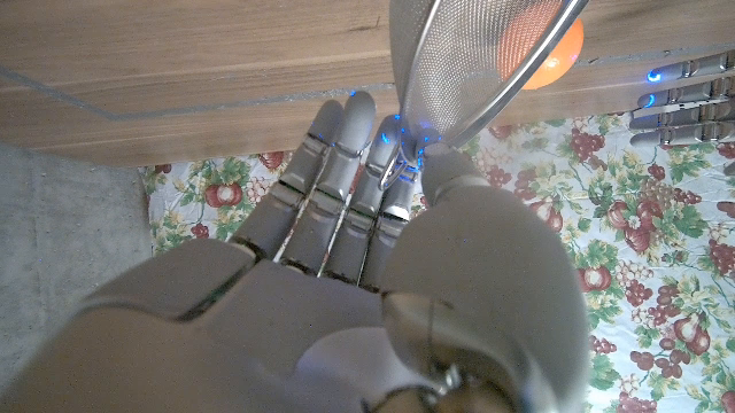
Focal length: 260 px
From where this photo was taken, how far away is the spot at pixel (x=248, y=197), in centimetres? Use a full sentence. Along the camera's viewing axis, the spot at pixel (x=248, y=197) is 65.4 cm out.
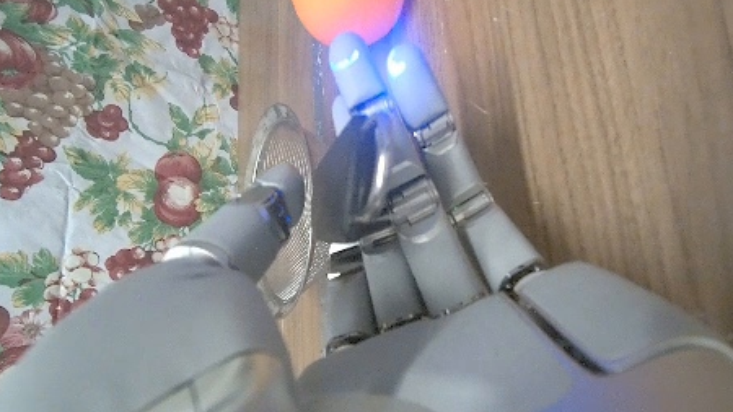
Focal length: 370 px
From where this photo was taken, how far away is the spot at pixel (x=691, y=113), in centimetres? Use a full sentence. Along the camera's viewing axis, the spot at pixel (x=691, y=113) is 11.5 cm out.
